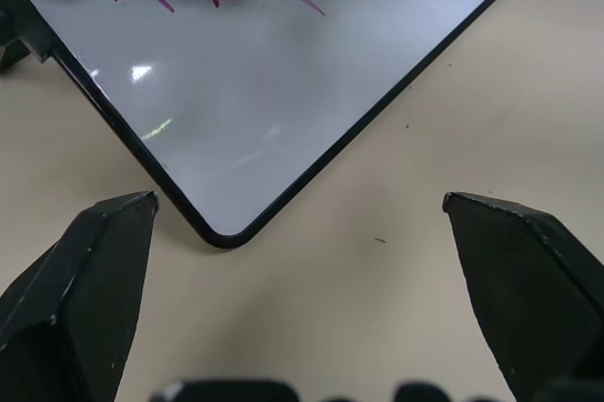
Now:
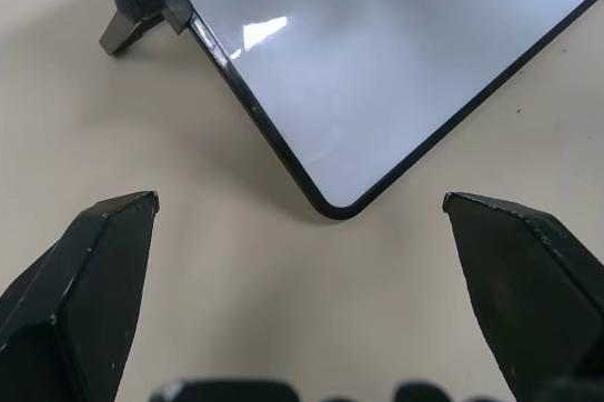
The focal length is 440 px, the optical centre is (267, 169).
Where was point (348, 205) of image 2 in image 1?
[236, 234]
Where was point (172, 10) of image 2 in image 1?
[31, 35]
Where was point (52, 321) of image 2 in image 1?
on the gripper
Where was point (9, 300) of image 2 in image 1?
on the gripper
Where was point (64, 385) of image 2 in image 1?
on the gripper
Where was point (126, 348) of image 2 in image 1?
on the gripper
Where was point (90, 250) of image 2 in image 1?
on the gripper
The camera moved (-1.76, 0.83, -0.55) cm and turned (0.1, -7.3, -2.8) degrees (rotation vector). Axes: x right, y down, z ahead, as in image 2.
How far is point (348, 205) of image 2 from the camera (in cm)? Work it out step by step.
In image 1: (236, 234)
Lens distortion: small
Without the rotation = (236, 234) rotated by (-0.1, 7.3, 2.8) degrees = (289, 234)
Shift in x = 289 - 348 = -59 px
Pixels from centre = 289 - 267 = 22 px
Depth = (focal length * move right - pixels from centre * move ahead) / shift = (440 * (-1.76) - 22 * (-0.55)) / (-59) = (-774.4 - (-12.1)) / (-59) = -762.3 / (-59) = 12.9 cm
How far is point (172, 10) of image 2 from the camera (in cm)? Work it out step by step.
In image 1: (31, 35)
Lens distortion: small
Without the rotation = (31, 35) rotated by (-0.1, 7.3, 2.8) degrees = (105, 34)
Shift in x = 105 - 172 = -67 px
Pixels from centre = 105 - 267 = -162 px
Depth = (focal length * move right - pixels from centre * move ahead) / shift = (440 * (-1.76) - (-162) * (-0.55)) / (-67) = (-774.4 - 89.1) / (-67) = -863.5 / (-67) = 12.9 cm
